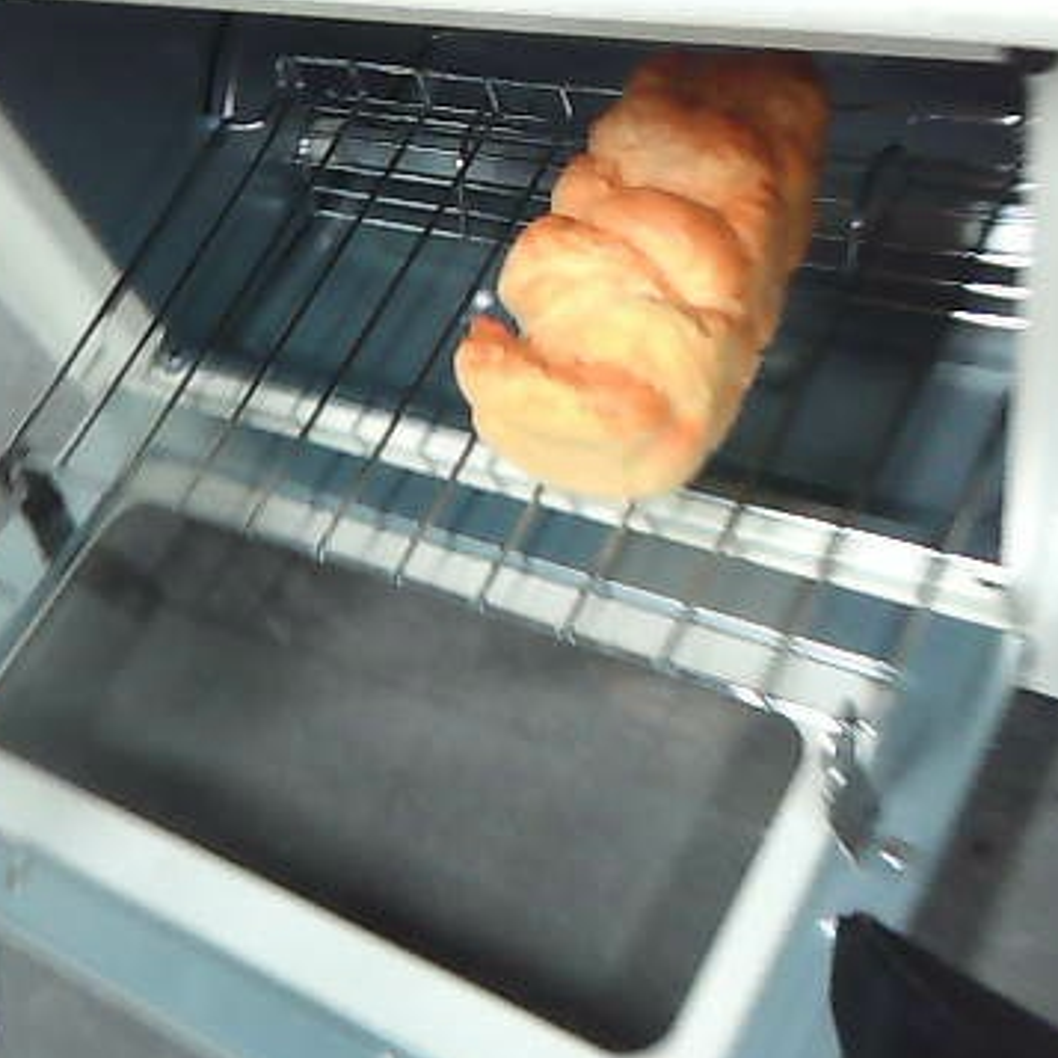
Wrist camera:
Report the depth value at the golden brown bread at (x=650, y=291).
27 centimeters
